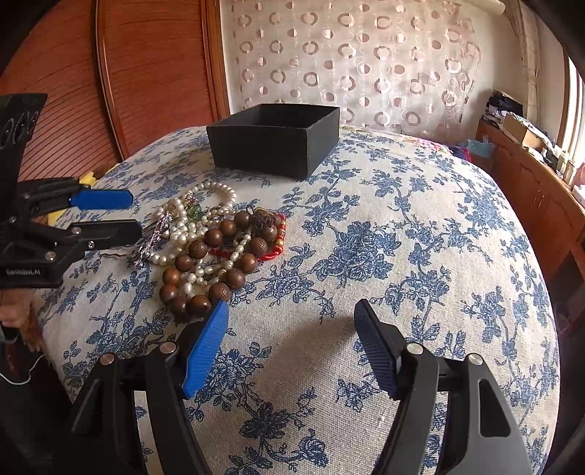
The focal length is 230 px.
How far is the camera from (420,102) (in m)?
1.420

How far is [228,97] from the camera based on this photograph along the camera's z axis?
1948 millimetres

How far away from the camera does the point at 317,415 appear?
0.281 feet

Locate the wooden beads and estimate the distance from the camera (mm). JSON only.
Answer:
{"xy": [219, 238], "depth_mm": 153}

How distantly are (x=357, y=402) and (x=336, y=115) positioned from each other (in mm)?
295

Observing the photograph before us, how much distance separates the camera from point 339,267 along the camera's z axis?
0.487ft

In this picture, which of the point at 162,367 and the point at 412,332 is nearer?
the point at 162,367

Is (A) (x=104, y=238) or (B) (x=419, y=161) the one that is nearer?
(A) (x=104, y=238)

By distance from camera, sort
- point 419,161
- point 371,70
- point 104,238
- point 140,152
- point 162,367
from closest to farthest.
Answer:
point 162,367 < point 104,238 < point 419,161 < point 140,152 < point 371,70

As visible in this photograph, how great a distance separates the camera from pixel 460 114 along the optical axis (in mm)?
1296

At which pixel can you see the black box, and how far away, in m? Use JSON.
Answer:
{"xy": [274, 143], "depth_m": 0.209}

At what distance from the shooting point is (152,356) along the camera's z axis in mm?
64

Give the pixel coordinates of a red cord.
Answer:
(280, 249)

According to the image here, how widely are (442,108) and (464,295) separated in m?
2.111

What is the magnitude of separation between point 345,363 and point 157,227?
7.29 inches

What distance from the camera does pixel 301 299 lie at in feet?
0.438

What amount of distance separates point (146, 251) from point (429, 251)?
23.1cm

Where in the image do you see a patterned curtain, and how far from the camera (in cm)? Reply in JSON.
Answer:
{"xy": [347, 62], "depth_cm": 141.4}

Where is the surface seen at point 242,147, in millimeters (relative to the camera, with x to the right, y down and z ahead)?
(-54, -109, 228)

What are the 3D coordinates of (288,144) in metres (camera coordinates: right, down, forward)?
(-0.003, -0.099, 0.204)

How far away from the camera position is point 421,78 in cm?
125.7
